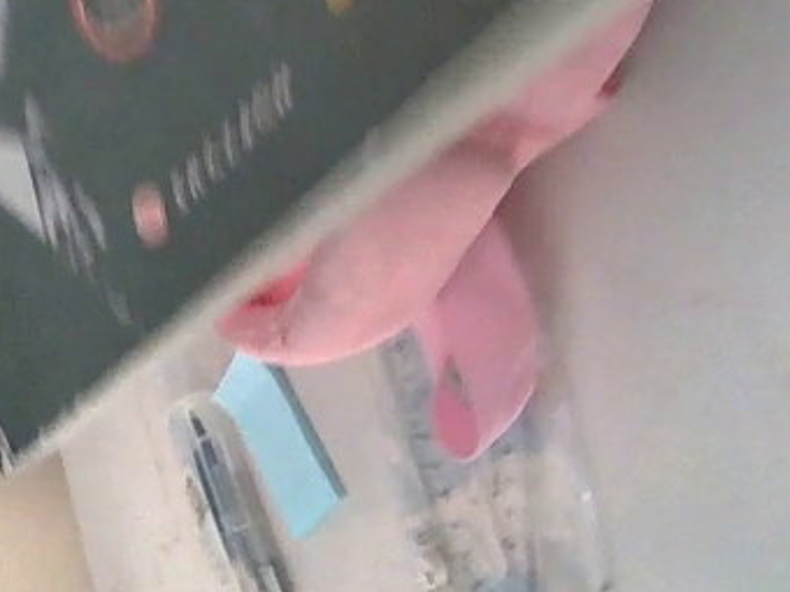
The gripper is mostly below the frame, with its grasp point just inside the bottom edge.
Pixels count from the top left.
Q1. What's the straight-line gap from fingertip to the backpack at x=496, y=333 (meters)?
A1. The gap is 0.164 meters.

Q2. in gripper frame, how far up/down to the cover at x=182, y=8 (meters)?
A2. Move the gripper 0.047 meters up.

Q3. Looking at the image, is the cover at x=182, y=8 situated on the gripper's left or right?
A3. Pretty sure it's left.

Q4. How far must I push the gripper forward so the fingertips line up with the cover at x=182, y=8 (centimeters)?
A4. That'd be 6.0 centimeters.

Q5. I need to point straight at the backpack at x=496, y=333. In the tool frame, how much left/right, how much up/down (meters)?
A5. Move 0.041 meters right and 0.058 meters down.

